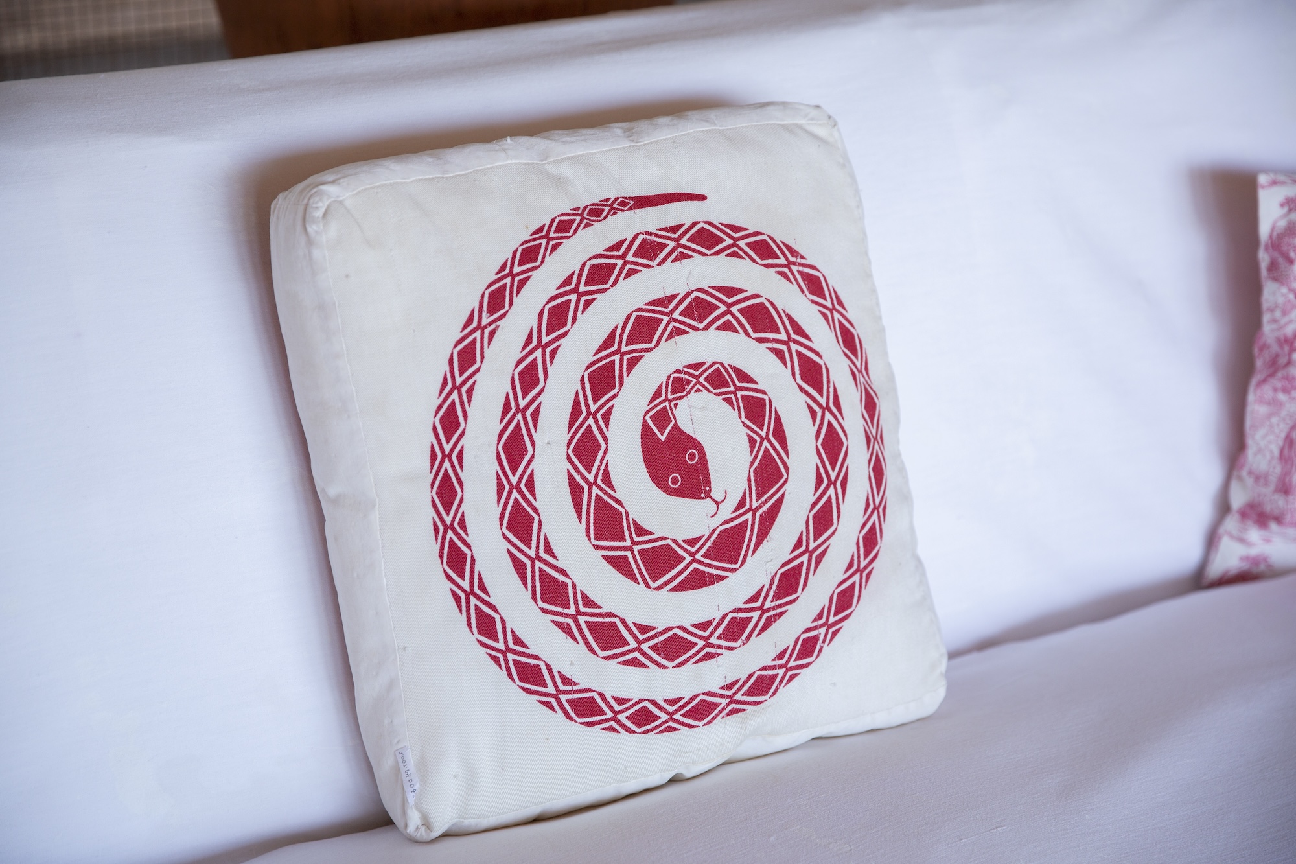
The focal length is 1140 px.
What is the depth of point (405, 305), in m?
0.68
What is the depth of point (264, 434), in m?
0.75
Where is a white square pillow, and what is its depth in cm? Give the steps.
Pixel: (604, 457)
Edges: (552, 135), (650, 783)
Span in the image = √((650 − 552)² + (783 − 135)²) = 655 px
Physical span ≈ 40.0 cm
Depth = focal length × physical span ÷ span in the image = 1140 × 40.0 ÷ 655 = 69.6 cm
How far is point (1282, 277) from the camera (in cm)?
91.2
